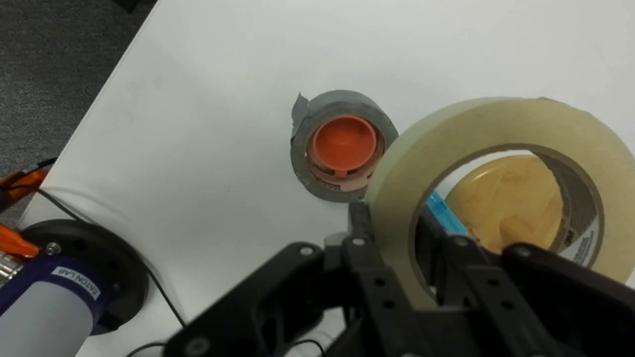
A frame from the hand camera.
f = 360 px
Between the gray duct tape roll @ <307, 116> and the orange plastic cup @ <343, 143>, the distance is 5.0 cm.
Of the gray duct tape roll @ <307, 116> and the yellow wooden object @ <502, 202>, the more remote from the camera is the yellow wooden object.
